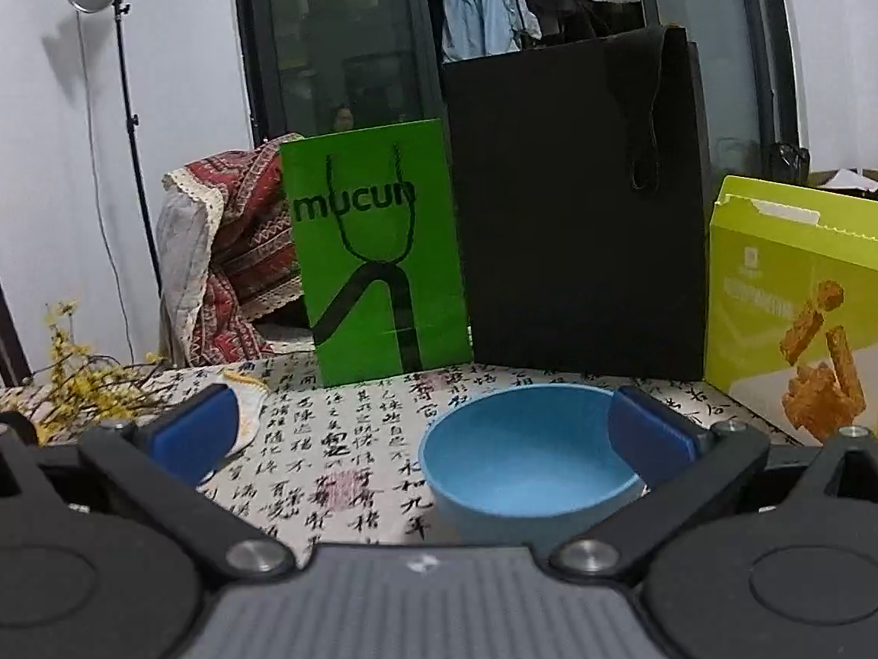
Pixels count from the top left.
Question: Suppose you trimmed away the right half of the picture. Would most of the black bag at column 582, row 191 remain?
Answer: no

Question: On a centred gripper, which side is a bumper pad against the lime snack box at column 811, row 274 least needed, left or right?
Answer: left

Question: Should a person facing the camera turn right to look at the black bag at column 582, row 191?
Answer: no

